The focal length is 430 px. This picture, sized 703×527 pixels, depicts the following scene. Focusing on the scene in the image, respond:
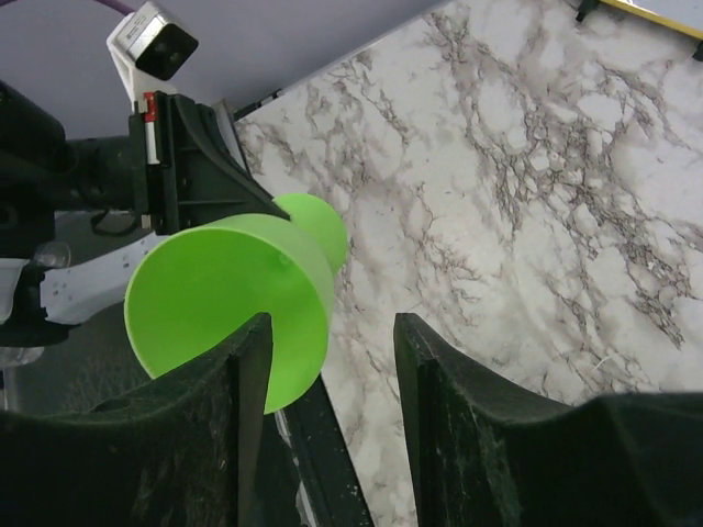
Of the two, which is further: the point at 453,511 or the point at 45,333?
the point at 45,333

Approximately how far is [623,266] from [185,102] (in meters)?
0.469

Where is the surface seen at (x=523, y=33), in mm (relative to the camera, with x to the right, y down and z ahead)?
(232, -316, 583)

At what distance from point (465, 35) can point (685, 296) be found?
43.7 cm

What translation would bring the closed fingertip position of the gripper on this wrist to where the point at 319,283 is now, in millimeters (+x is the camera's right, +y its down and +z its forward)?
(-7, -11, 23)

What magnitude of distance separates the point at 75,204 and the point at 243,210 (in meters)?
0.135

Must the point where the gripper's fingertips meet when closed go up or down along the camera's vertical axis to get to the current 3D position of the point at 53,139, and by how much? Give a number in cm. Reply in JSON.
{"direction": "up", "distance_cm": 10.5}

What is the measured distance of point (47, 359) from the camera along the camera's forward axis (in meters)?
0.672

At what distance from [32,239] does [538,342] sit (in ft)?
1.642

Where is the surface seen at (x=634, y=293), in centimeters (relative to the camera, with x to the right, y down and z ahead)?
(30.7, 3.1, 46.7)

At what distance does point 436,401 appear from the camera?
0.270 feet

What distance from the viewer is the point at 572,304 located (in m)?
0.482

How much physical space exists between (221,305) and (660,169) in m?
0.519

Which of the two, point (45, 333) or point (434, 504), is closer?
point (434, 504)

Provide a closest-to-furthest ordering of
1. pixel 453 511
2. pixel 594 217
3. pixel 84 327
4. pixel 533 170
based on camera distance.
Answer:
pixel 453 511 → pixel 594 217 → pixel 533 170 → pixel 84 327

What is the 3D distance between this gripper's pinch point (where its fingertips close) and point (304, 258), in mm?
34

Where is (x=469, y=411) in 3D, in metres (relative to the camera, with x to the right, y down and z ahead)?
(0.018, 0.022, 0.065)

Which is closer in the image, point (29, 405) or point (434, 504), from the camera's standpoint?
point (434, 504)

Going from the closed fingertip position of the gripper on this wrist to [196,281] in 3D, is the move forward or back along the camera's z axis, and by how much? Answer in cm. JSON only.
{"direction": "forward", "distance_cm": 4.8}

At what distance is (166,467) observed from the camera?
0.061 m

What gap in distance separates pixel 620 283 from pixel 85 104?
2.417 ft

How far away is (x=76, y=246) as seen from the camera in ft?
2.357

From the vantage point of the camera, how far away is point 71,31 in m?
0.519

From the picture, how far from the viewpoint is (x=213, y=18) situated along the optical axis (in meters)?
0.569

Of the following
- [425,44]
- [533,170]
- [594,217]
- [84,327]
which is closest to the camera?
[594,217]

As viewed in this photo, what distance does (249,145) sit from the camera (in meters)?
0.668

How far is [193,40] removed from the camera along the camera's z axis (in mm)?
319
